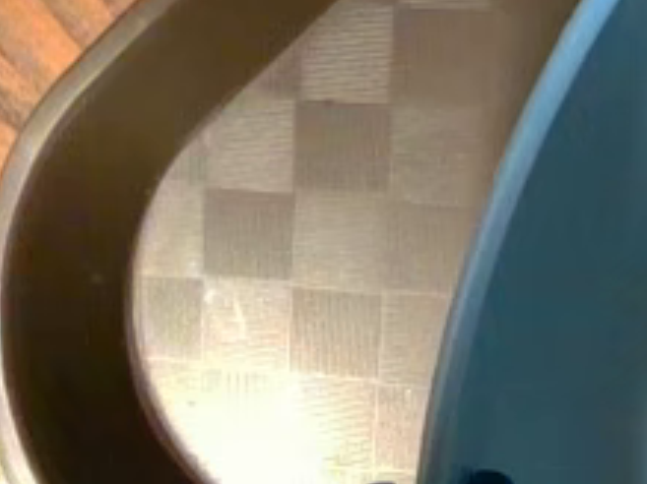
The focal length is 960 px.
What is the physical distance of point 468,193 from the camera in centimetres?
12.3

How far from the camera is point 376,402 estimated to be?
132 millimetres

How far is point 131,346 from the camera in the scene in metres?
0.138

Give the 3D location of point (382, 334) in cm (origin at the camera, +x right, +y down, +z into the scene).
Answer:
(0.8, 1.2, 13.0)

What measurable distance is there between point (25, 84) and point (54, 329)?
0.113ft

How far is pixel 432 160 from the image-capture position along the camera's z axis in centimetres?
12.3

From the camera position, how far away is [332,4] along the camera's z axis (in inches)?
4.92

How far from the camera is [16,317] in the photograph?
13.1 cm

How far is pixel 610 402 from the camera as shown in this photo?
4.14 inches

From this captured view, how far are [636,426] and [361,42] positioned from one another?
5.8 centimetres

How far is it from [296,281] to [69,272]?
3.1cm

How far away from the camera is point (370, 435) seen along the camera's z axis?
0.436 ft

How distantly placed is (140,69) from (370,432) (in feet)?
0.191

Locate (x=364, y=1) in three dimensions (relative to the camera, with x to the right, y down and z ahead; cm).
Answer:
(0.6, -3.1, 12.2)

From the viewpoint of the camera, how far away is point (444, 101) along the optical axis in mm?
122

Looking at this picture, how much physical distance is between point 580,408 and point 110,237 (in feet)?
0.220

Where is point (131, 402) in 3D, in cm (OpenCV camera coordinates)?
(-2.7, 2.3, 13.9)

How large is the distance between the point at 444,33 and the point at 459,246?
27 mm
